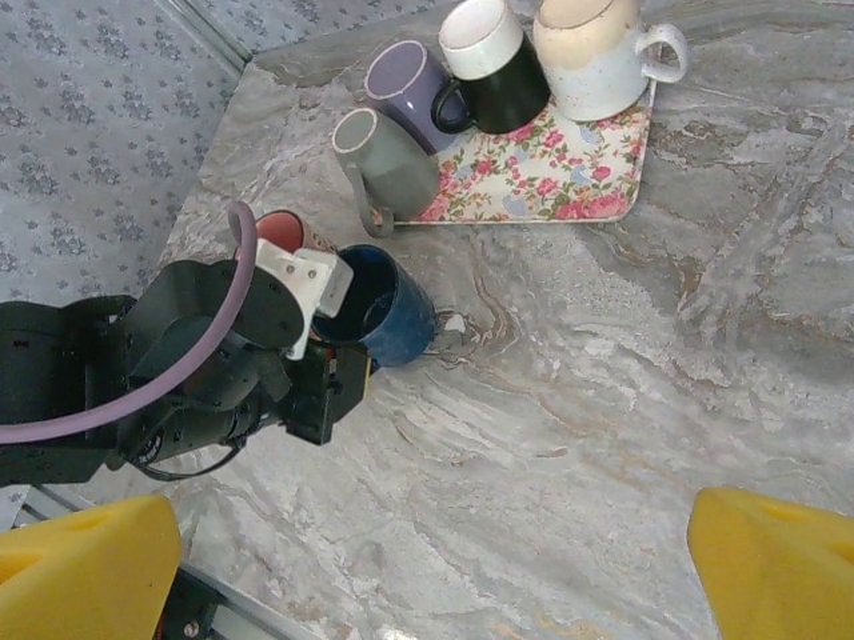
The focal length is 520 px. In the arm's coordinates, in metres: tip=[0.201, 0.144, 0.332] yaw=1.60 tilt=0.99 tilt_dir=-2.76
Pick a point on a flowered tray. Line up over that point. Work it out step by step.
Flowered tray: at (534, 187)
Spot straight below the gripper: (658, 559)
Error right in the image ≈ -0.045 m
Error up in the image ≈ 0.325 m
Image right, in the arm's axes = (cos(yaw), sin(yaw)) = (cos(1.60), sin(1.60)) = (-0.029, 1.000)
Image up, in the arm's axes = (-sin(yaw), cos(yaw)) = (-1.000, -0.029)
Move = error right · image right + error up · image up = -0.045 · (-0.029, 1.000) + 0.325 · (-1.000, -0.029) = (-0.324, -0.054) m
Target = tip + move = (0.201, 0.144) + (-0.324, -0.054) = (-0.123, 0.090) m
Distance to move = √((-0.324)² + (-0.054)²) = 0.328 m
Lined up already (within 0.02 m)? 0.328 ≥ 0.02, so no
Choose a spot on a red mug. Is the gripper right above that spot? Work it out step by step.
Red mug: at (278, 231)
Spot straight below the gripper: (658, 559)
Error right in the image ≈ -0.266 m
Error up in the image ≈ 0.289 m
Image right, in the arm's axes = (cos(yaw), sin(yaw)) = (cos(1.60), sin(1.60)) = (-0.029, 1.000)
Image up, in the arm's axes = (-sin(yaw), cos(yaw)) = (-1.000, -0.029)
Move = error right · image right + error up · image up = -0.266 · (-0.029, 1.000) + 0.289 · (-1.000, -0.029) = (-0.281, -0.274) m
Target = tip + move = (0.201, 0.144) + (-0.281, -0.274) = (-0.080, -0.130) m
Distance to move = √((-0.281)² + (-0.274)²) = 0.392 m
Lined up (within 0.02 m)? 0.392 ≥ 0.02, so no
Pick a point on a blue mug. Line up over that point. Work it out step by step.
Blue mug: at (394, 314)
Spot straight below the gripper: (658, 559)
Error right in the image ≈ -0.153 m
Error up in the image ≈ 0.184 m
Image right, in the arm's axes = (cos(yaw), sin(yaw)) = (cos(1.60), sin(1.60)) = (-0.029, 1.000)
Image up, in the arm's axes = (-sin(yaw), cos(yaw)) = (-1.000, -0.029)
Move = error right · image right + error up · image up = -0.153 · (-0.029, 1.000) + 0.184 · (-1.000, -0.029) = (-0.180, -0.158) m
Target = tip + move = (0.201, 0.144) + (-0.180, -0.158) = (0.021, -0.014) m
Distance to move = √((-0.180)² + (-0.158)²) = 0.240 m
Lined up already (within 0.02 m)? 0.240 ≥ 0.02, so no
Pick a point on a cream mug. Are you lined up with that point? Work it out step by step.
Cream mug: at (594, 60)
Spot straight below the gripper: (658, 559)
Error right in the image ≈ 0.036 m, after correcting for the viewing angle (in raw pixels, the point is left of the landing spot)
Error up in the image ≈ 0.373 m
Image right, in the arm's axes = (cos(yaw), sin(yaw)) = (cos(1.60), sin(1.60)) = (-0.029, 1.000)
Image up, in the arm's axes = (-sin(yaw), cos(yaw)) = (-1.000, -0.029)
Move = error right · image right + error up · image up = 0.036 · (-0.029, 1.000) + 0.373 · (-1.000, -0.029) = (-0.374, 0.025) m
Target = tip + move = (0.201, 0.144) + (-0.374, 0.025) = (-0.173, 0.169) m
Distance to move = √((-0.374)² + 0.025²) = 0.375 m
Lined up (within 0.02 m)? 0.375 ≥ 0.02, so no
